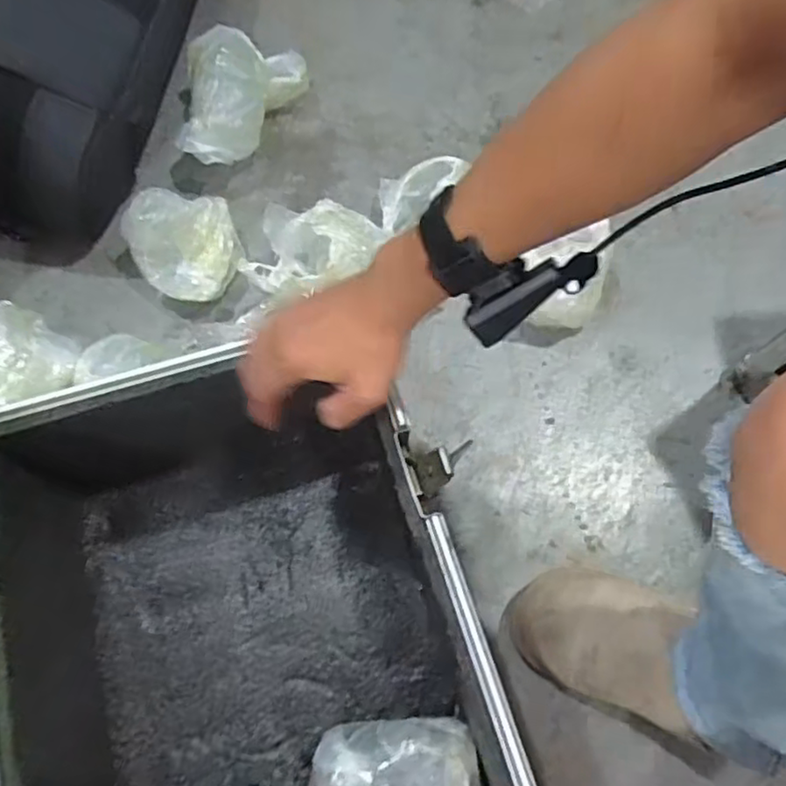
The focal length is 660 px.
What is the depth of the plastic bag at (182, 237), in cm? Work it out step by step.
Edge pixels: (126, 244), (241, 244)
Actual span ~ 13.5 cm
Span in the image = 241 - 126 = 115 px
Distance = focal length * actual span / span in the image = 660 * 13.5 / 115 = 77.5 cm
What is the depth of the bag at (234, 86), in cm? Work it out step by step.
Edge pixels: (226, 25), (226, 164)
Actual span ~ 18.0 cm
Span in the image = 164 - 25 = 139 px
Distance = focal length * actual span / span in the image = 660 * 18.0 / 139 = 85.5 cm
